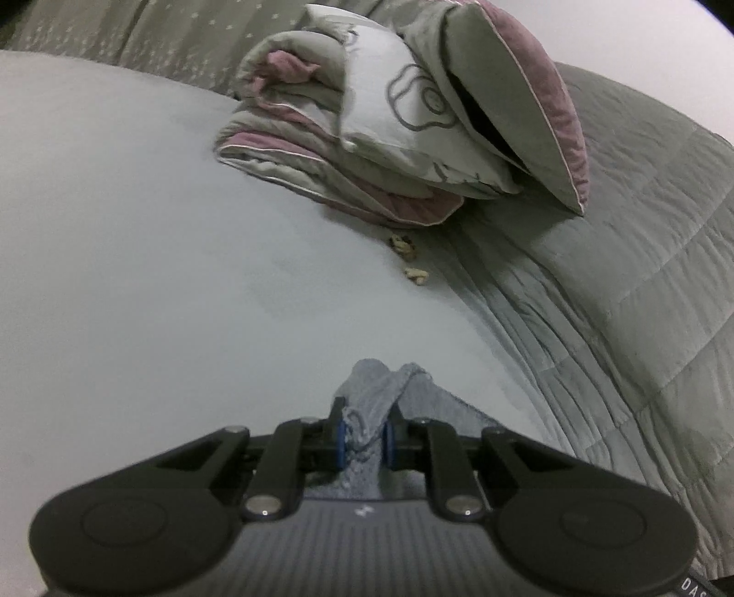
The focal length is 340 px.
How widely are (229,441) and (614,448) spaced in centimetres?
46.0

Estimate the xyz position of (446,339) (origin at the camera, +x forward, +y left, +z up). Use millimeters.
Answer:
(410, -99, -22)

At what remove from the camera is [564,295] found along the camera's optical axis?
0.462 metres

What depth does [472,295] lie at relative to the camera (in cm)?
56.8

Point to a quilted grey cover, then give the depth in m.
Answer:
(620,298), 0.386 m

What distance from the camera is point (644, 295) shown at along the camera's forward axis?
36.2 cm

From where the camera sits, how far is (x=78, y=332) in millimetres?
155

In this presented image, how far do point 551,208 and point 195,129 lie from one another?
0.655m

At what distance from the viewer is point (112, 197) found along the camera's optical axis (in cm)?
25.4

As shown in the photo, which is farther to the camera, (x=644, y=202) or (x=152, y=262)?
(x=644, y=202)

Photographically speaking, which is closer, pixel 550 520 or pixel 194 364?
pixel 550 520

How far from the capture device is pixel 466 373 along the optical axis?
0.376 m

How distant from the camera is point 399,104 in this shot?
1.378 ft

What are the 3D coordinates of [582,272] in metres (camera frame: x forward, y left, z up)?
(0.439, -0.328, 0.074)

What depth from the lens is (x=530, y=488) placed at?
0.200ft

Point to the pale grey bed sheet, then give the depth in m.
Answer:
(137, 276), 0.216 m

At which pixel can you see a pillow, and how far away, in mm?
(413,124), 432 mm

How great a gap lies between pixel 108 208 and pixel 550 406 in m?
0.569

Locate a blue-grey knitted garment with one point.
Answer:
(376, 390)

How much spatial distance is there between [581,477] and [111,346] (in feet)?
0.751

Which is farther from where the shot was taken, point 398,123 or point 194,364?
point 398,123
